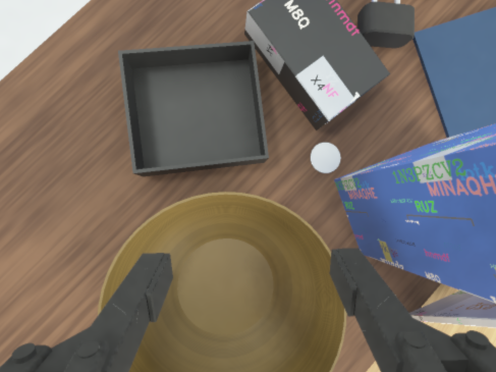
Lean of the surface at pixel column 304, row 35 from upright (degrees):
90 deg
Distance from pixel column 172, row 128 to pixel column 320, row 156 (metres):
0.115 meters
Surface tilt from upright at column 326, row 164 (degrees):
90 deg
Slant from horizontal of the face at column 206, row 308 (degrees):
0 deg
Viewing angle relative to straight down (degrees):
6 deg
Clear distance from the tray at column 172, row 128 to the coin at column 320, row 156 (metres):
0.037 meters
